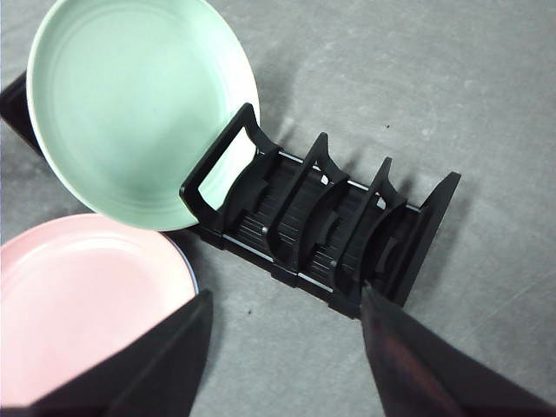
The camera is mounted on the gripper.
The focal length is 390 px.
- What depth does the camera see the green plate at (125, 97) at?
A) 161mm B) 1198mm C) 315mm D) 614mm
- C
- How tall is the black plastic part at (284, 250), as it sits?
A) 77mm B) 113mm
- A
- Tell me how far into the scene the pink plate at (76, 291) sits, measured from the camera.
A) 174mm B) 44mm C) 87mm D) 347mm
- D
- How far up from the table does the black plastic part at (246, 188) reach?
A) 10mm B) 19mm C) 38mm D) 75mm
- D
